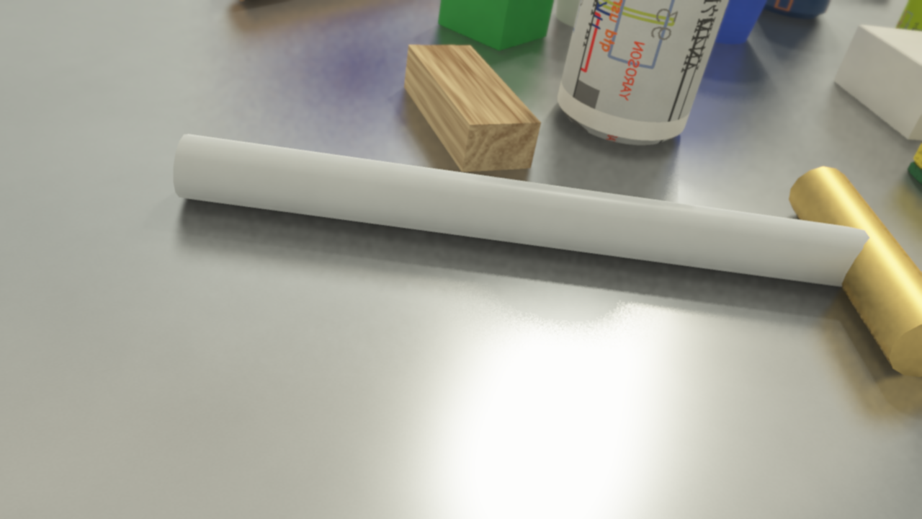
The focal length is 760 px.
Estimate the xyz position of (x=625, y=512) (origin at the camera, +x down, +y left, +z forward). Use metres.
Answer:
(0.070, -0.045, 0.210)

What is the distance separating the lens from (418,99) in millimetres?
400

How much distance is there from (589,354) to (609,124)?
0.555 ft

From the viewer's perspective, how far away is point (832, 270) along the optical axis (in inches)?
11.95

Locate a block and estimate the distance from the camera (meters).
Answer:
(470,108), 0.353 meters

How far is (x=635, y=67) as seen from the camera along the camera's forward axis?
37.3 cm

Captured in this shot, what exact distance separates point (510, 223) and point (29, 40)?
28.6 centimetres

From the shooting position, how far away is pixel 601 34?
375mm

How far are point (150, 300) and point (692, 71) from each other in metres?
0.28

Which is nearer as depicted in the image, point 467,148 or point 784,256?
point 784,256

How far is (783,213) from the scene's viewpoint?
0.37 metres

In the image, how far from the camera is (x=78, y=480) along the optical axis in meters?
0.19

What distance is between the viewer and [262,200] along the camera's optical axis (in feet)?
0.96

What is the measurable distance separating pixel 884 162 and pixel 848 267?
167mm

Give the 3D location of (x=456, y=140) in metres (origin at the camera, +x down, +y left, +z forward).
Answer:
(-0.055, 0.002, 0.355)

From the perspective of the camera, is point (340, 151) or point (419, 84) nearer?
point (340, 151)

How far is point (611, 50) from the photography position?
37.4 cm

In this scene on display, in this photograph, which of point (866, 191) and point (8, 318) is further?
point (866, 191)
